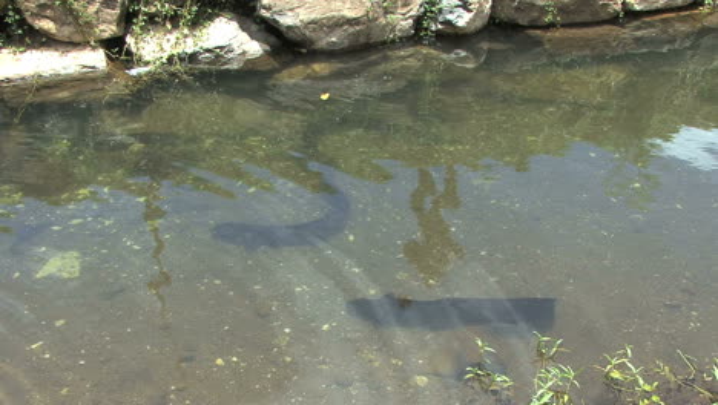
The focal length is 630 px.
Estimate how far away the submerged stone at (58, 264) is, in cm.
434.8
